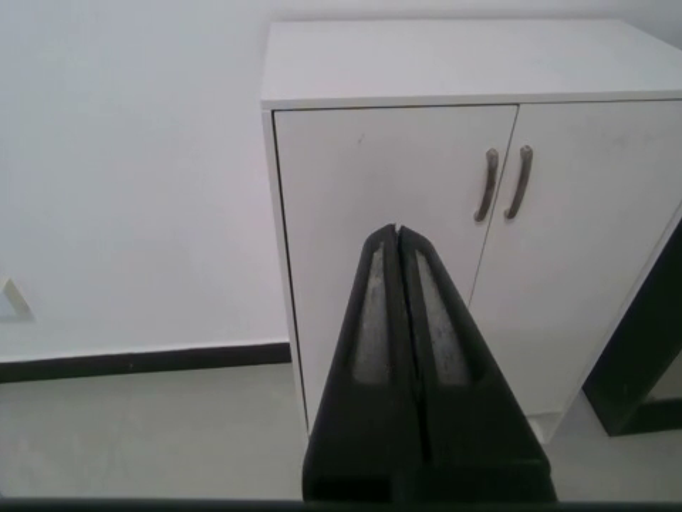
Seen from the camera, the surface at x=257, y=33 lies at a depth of 26in.
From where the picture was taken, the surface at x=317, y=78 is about 18in away.
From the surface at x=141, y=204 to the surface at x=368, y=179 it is 19in.
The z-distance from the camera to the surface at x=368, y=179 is 19in.
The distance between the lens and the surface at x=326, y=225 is 21in.
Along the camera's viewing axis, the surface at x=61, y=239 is 33in out.
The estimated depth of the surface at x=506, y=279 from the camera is 25in.
